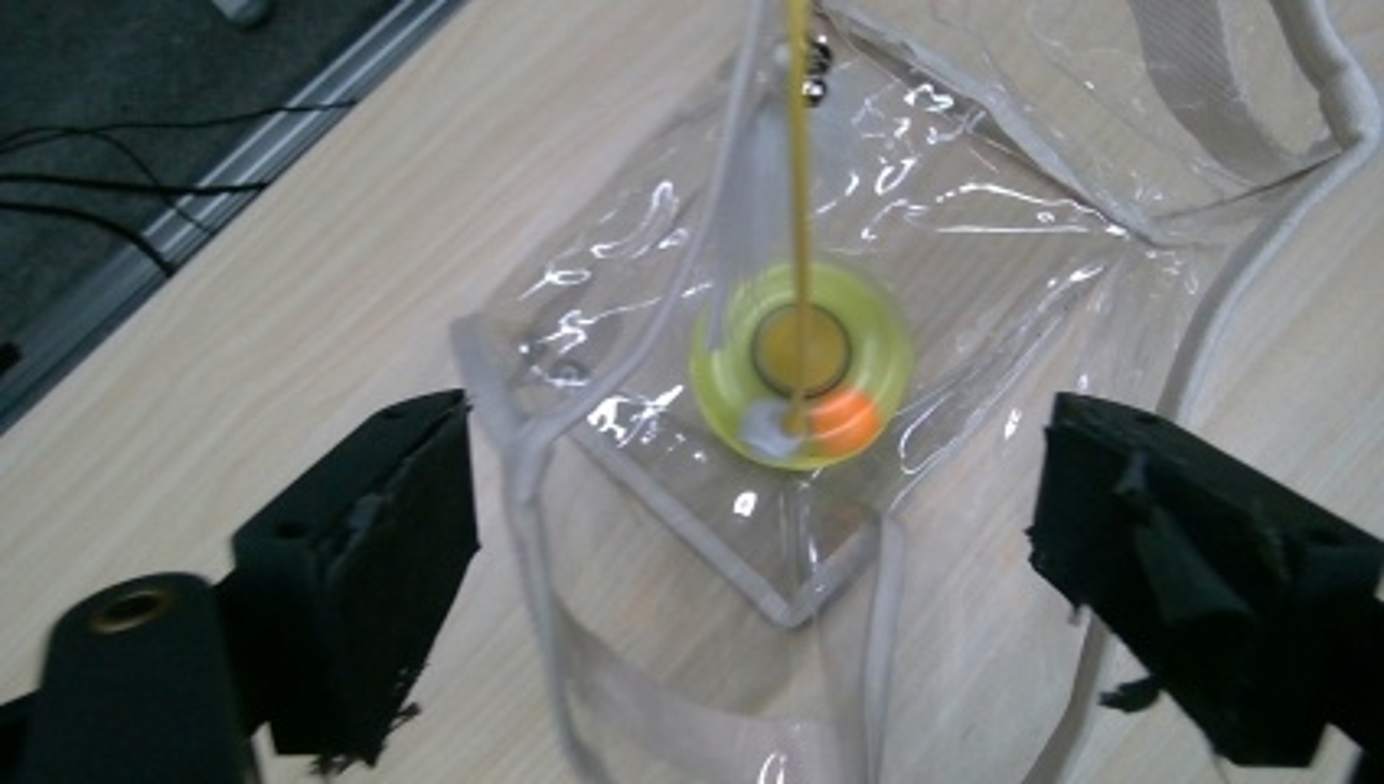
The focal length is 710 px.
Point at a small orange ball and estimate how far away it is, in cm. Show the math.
Position in the image: (843, 416)
Edges: (815, 437), (876, 406)
Span in pixels = sqrt((876 - 815)**2 + (437 - 406)**2) = 68 px
Actual span ~ 2.6 cm
Depth = focal length * actual span / span in pixels = 710 * 2.6 / 68 = 27.1 cm
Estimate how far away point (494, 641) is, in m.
0.32
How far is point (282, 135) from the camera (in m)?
1.10
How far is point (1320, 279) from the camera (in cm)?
31.9
